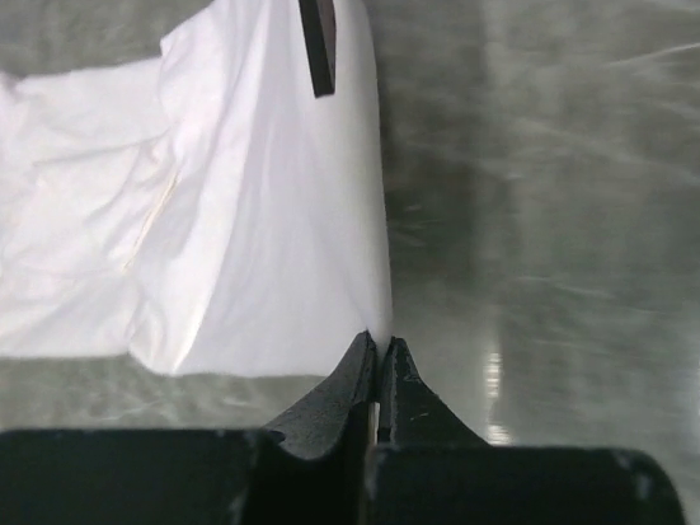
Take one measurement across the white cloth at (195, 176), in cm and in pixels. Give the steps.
Real size ≈ 23.2 cm
Opposite edges: (195, 17), (195, 371)
Size in the image = 371 − 17 = 354 px
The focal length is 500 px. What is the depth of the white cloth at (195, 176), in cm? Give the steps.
Distance = focal length × real size ÷ size in the image = 500 × 23.2 ÷ 354 = 32.8 cm
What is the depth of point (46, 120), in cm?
37.3
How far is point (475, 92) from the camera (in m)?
0.28
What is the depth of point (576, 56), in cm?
26.1
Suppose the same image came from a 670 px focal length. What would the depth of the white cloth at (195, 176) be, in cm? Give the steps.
Distance = focal length × real size ÷ size in the image = 670 × 23.2 ÷ 354 = 43.9 cm
